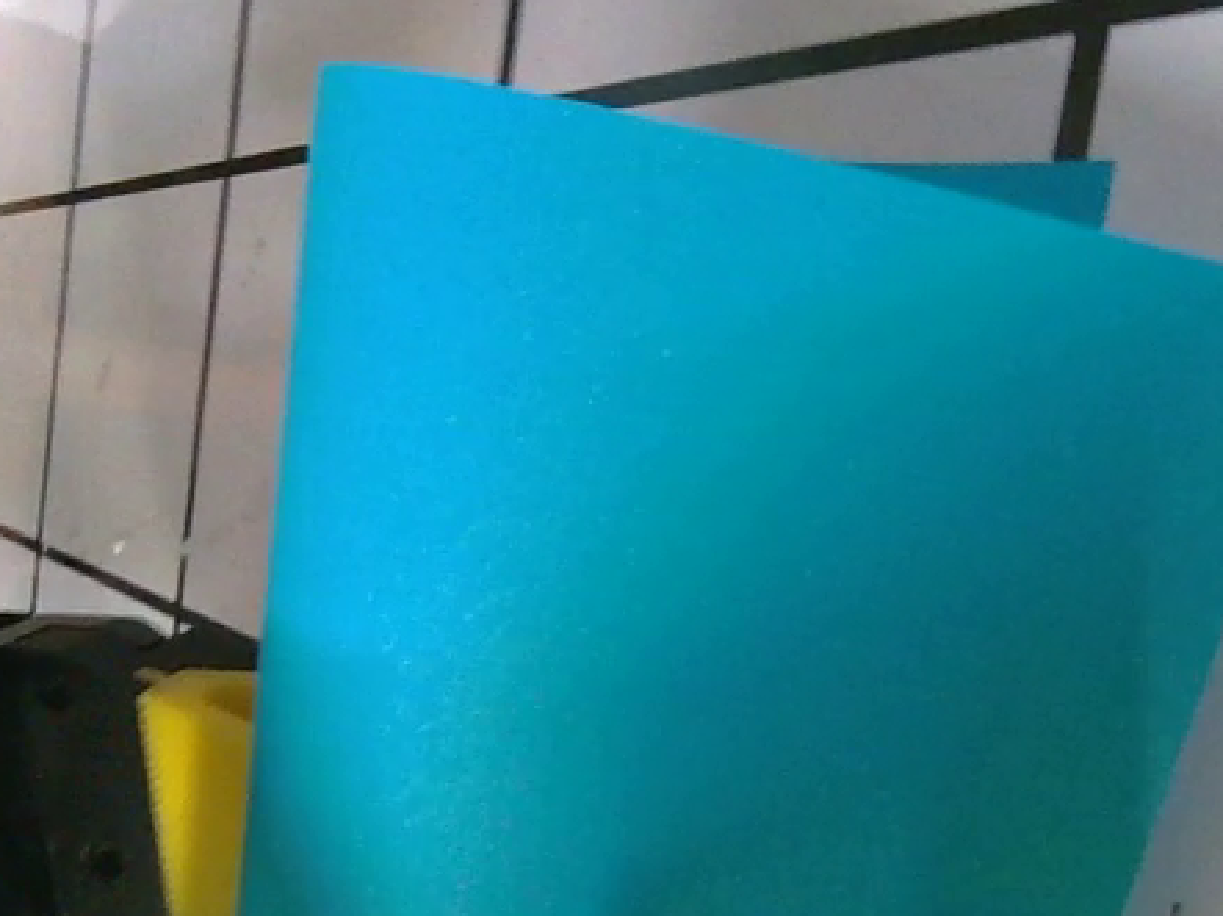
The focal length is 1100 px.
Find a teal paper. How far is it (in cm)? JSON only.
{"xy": [770, 521], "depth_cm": 8.6}
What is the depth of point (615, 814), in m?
0.092
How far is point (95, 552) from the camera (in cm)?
28.7
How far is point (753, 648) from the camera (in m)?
0.088
